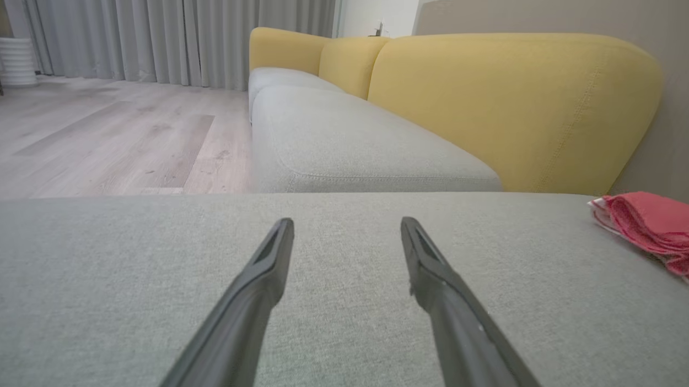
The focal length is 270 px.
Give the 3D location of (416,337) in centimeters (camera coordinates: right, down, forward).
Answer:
(4.4, 8.7, 15.7)

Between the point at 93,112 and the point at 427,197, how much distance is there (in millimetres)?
2253

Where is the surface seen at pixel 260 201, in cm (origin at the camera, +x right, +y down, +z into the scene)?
(-9.3, 0.9, 30.1)

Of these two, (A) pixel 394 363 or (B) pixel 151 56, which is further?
(B) pixel 151 56

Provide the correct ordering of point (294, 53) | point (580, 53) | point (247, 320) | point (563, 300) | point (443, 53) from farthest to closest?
point (294, 53) > point (443, 53) > point (580, 53) > point (563, 300) > point (247, 320)

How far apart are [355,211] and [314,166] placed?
0.761 feet

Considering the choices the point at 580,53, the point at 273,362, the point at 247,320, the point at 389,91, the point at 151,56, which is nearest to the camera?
the point at 247,320

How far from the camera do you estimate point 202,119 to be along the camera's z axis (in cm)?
189.7

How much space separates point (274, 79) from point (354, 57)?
1.686 ft

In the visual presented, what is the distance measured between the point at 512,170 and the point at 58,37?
12.999 feet

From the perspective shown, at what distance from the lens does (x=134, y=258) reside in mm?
190

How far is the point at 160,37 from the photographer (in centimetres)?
278.8

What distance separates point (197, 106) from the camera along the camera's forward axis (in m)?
2.231

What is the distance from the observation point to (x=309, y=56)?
2.479m

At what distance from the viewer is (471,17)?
1.236 metres

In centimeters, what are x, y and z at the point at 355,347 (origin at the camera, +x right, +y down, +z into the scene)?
(0.6, 8.7, 14.7)

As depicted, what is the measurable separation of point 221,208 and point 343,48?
1.947 metres

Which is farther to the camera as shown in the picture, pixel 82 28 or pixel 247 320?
pixel 82 28

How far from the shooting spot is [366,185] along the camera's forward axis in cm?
51.8

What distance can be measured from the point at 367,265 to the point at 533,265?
0.510 feet

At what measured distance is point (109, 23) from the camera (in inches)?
102.20

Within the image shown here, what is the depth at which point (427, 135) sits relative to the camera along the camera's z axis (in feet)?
2.615

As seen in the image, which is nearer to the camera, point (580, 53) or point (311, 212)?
point (311, 212)
